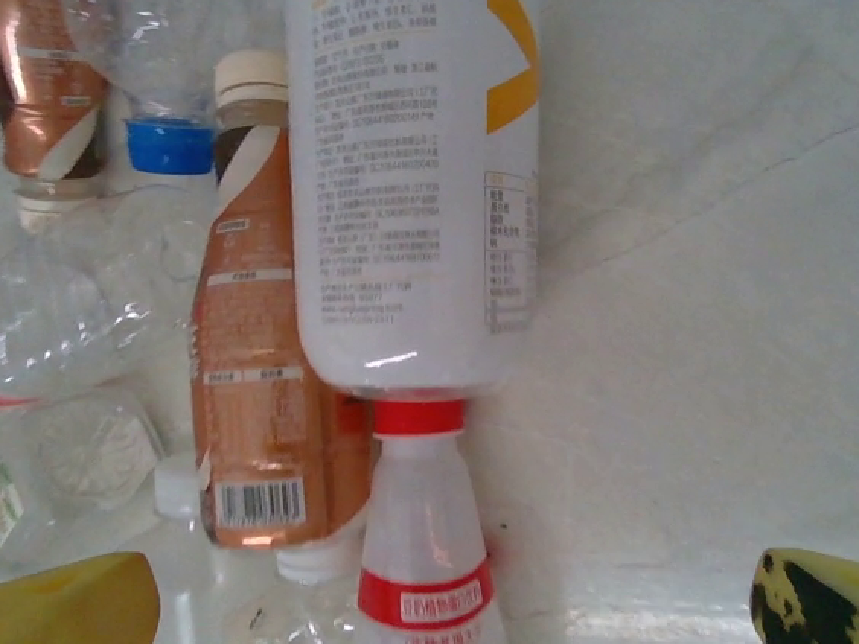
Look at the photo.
Out of the brown bottle at (261, 370) and the big white-labelled bottle at (421, 188), which is closer to the end effector?
[a] the big white-labelled bottle
[b] the brown bottle
[a] the big white-labelled bottle
